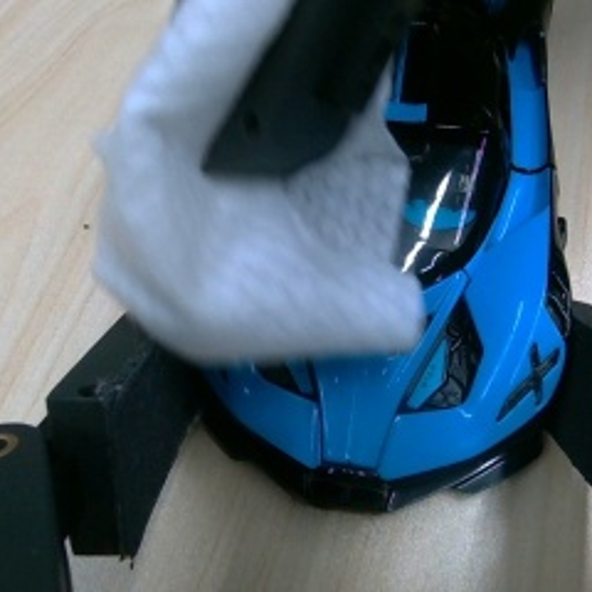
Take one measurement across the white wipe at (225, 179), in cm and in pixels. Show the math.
Actual span ≈ 3.9 cm
Edges: (110, 186), (408, 170)
Apparent span = √((408 - 110)² + (186 - 170)²) = 298 px
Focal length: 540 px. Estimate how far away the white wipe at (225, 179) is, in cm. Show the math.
Distance = focal length · actual span / apparent span = 540 · 3.9 / 298 = 7.1 cm
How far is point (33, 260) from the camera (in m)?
0.13
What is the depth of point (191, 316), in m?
0.06
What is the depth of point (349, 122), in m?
0.07
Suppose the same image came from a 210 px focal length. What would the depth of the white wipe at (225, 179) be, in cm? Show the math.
Distance = focal length · actual span / apparent span = 210 · 3.9 / 298 = 2.7 cm
